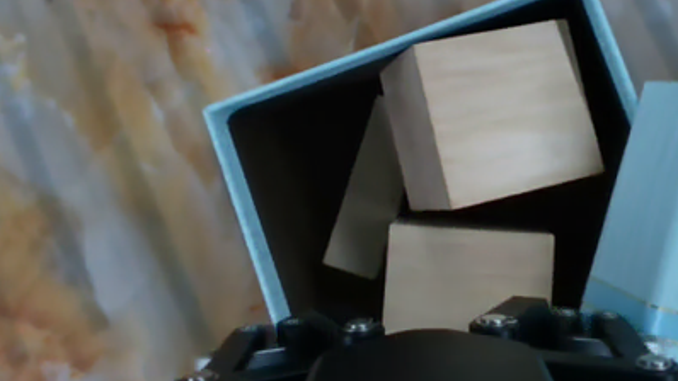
If the robot grabbed at the view's centre and missed the wooden block seen at (488, 111), which way should the next attempt move, left or right? Answer in JSON.

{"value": "right"}

Sorting detections by x ascending, would the wooden block seen at (488, 111) come after or before an object sitting exactly at the image centre? Answer in JSON.

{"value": "after"}

